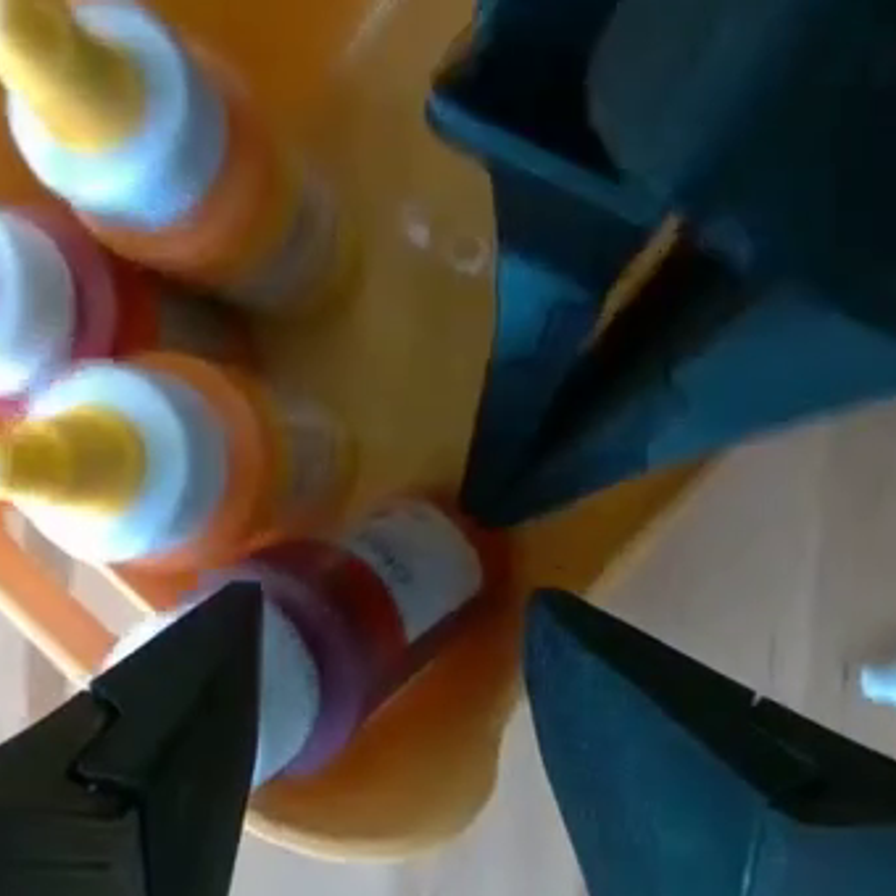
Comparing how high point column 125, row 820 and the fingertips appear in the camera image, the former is lower.
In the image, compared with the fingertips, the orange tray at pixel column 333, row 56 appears higher.
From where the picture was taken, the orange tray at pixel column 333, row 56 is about 19.7 cm away.
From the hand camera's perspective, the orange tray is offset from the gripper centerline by 8.1 cm up.
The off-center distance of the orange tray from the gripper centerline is 1.0 cm left.
